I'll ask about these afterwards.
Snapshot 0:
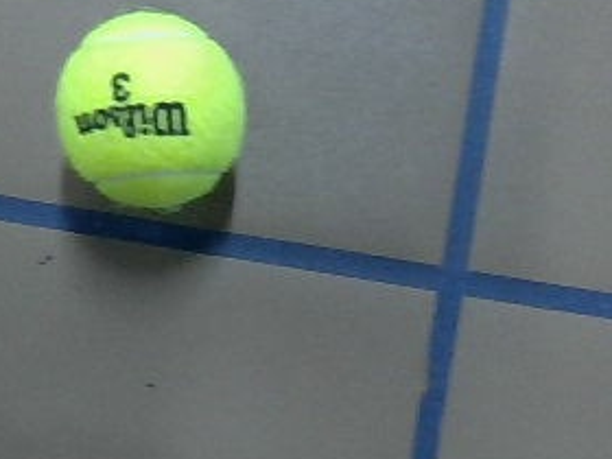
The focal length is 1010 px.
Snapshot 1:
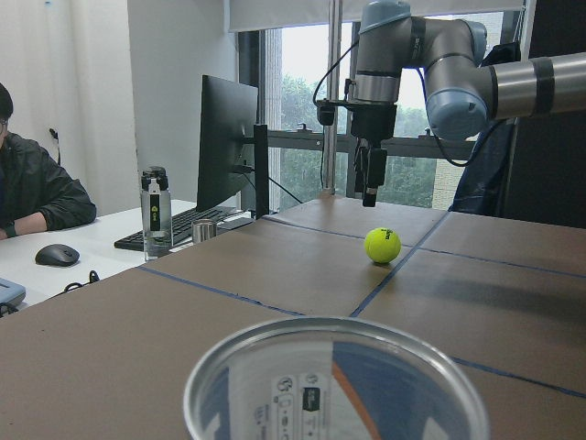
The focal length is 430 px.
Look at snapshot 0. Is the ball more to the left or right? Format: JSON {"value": "left"}
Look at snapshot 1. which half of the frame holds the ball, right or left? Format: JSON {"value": "right"}
